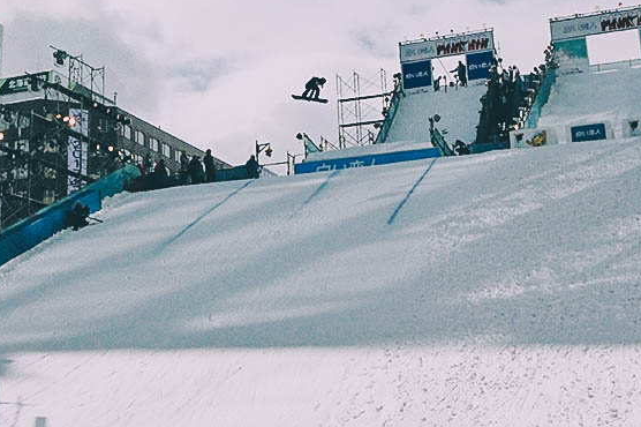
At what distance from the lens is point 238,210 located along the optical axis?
20.9 m

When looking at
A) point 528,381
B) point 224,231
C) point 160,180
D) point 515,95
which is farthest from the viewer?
point 515,95

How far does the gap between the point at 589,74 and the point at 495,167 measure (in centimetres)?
2874

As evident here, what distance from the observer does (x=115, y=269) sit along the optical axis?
17293 millimetres

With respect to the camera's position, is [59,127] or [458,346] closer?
[458,346]

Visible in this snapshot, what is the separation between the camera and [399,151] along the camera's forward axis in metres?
31.9

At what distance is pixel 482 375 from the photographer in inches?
439

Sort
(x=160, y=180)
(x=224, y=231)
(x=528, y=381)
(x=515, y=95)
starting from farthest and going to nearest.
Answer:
(x=515, y=95) → (x=160, y=180) → (x=224, y=231) → (x=528, y=381)

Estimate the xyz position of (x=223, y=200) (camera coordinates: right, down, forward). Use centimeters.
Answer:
(-226, -31, 2231)

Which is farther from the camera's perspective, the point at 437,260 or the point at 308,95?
the point at 308,95

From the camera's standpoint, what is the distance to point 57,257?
18924 millimetres

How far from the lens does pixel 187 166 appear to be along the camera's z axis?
2702 cm

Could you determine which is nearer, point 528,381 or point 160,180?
point 528,381

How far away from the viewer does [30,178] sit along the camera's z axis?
26.9 metres

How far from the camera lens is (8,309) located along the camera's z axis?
15.9 m

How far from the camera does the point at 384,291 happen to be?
47.5ft

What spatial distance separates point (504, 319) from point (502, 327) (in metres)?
0.29

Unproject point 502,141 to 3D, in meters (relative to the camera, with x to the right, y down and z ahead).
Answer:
(6.57, -2.70, 36.38)

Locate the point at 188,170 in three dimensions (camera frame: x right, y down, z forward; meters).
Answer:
(-3.70, -1.20, 26.85)

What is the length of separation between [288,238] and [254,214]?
2393 mm

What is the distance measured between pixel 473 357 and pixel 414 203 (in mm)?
7968

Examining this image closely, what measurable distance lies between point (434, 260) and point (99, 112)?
16705mm

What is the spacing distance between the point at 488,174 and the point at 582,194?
2984mm
